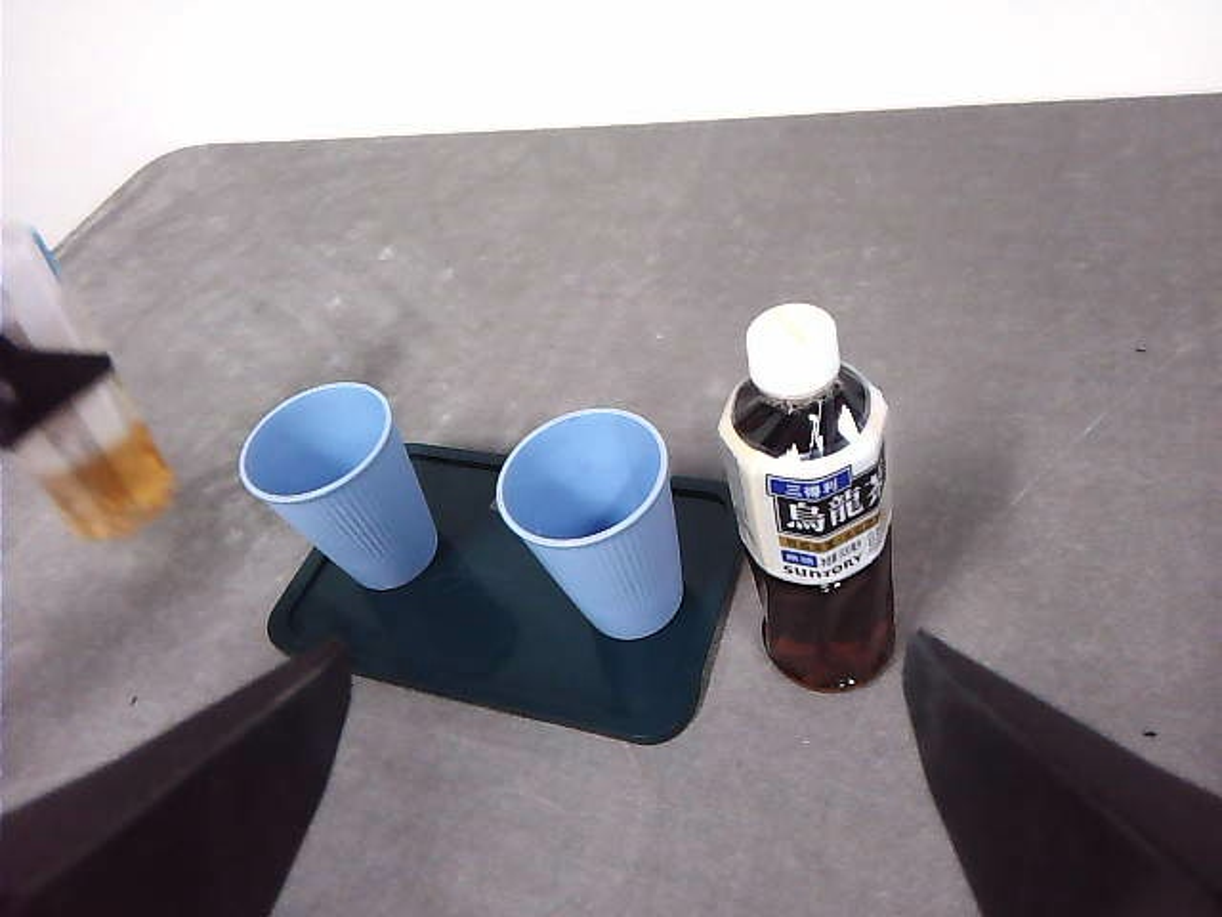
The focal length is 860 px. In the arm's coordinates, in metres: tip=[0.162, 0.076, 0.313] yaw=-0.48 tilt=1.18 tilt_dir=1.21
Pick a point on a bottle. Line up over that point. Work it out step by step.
Bottle: pixel (799, 428)
Spot straight below the gripper: below the picture
Gap right in the picture ≈ 0.031 m
Gap up in the picture ≈ 0.153 m
Picture right, in the arm's axes = (cos(yaw), sin(yaw)) = (cos(-0.48), sin(-0.48)) = (0.887, -0.462)
Picture up, in the arm's axes = (-sin(yaw), cos(yaw)) = (0.462, 0.887)
Move = gap right · picture right + gap up · picture up = 0.031 · (0.887, -0.462) + 0.153 · (0.462, 0.887) = (0.098, 0.121) m
Target = tip + move = (0.162, 0.076) + (0.098, 0.121) = (0.260, 0.197) m
Length of the move = √(0.098² + 0.121²) = 0.156 m
Lined up already (within 0.02 m)? 0.156 ≥ 0.02, so no
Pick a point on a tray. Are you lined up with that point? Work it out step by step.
Tray: pixel (482, 631)
Spot straight below the gripper: below the picture
Gap right in the picture ≈ -0.159 m
Gap up in the picture ≈ 0.204 m
Picture right, in the arm's axes = (cos(yaw), sin(yaw)) = (cos(-0.48), sin(-0.48)) = (0.887, -0.462)
Picture up, in the arm's axes = (-sin(yaw), cos(yaw)) = (0.462, 0.887)
Move = gap right · picture right + gap up · picture up = -0.159 · (0.887, -0.462) + 0.204 · (0.462, 0.887) = (-0.047, 0.254) m
Target = tip + move = (0.162, 0.076) + (-0.047, 0.254) = (0.115, 0.330) m
Length of the move = √((-0.047)² + 0.254²) = 0.258 m
Lined up (within 0.02 m)? 0.258 ≥ 0.02, so no
